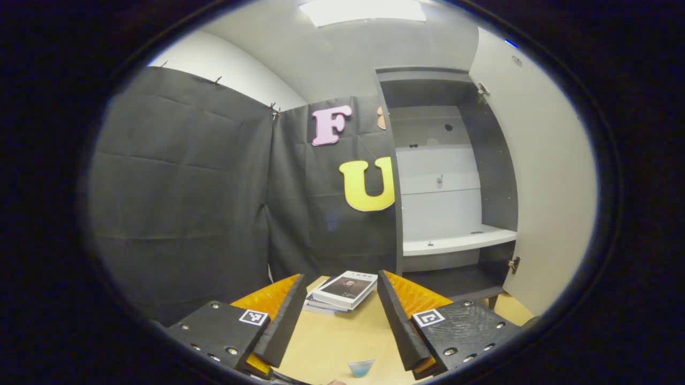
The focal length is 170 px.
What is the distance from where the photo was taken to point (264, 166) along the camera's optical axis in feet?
1.03

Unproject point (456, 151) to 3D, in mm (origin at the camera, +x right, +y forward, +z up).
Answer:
(139, 168, 60)

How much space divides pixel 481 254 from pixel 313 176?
0.30 meters

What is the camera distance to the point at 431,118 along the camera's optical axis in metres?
0.18

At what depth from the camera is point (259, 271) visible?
0.27 m

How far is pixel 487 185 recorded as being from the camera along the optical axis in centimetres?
13.7

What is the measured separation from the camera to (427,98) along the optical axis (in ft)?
0.54

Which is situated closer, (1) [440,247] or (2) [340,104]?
(1) [440,247]

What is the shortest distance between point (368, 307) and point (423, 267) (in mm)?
86

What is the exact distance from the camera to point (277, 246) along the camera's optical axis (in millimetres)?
292

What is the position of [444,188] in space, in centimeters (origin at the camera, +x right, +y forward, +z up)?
(11.6, 16.9, 0.9)

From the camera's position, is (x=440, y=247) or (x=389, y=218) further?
(x=389, y=218)

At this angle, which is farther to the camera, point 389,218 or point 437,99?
point 389,218

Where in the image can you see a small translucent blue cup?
(361, 367)

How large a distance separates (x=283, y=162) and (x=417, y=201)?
0.853ft

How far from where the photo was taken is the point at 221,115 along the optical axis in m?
0.23

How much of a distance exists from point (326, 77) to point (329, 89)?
0.362 feet

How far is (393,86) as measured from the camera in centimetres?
14.4
